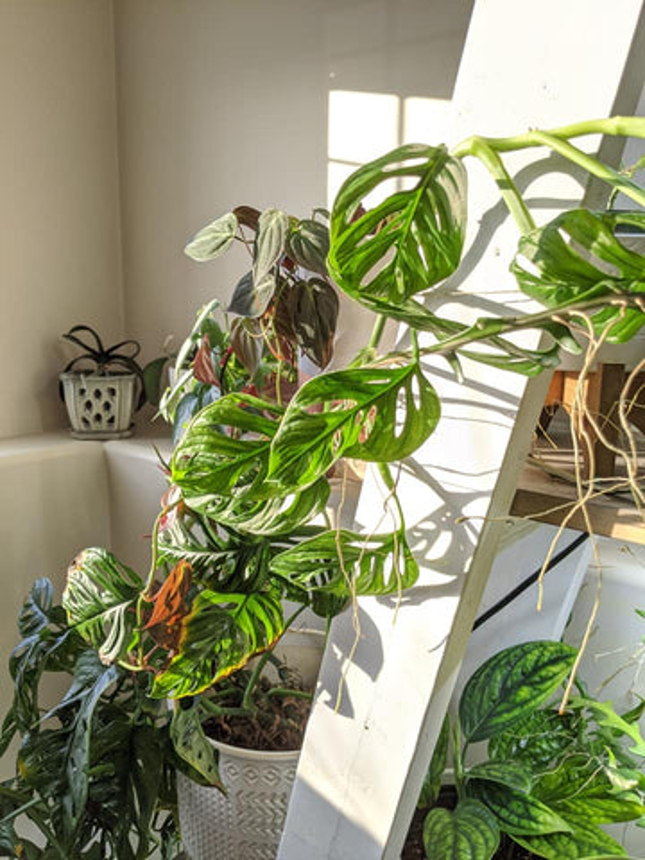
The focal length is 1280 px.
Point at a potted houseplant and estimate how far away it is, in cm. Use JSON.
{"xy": [106, 386], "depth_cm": 206.0}
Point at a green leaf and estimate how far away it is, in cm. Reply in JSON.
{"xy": [352, 421], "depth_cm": 111.4}
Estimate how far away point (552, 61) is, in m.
1.118
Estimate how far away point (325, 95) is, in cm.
187.9
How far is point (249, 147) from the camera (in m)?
1.998
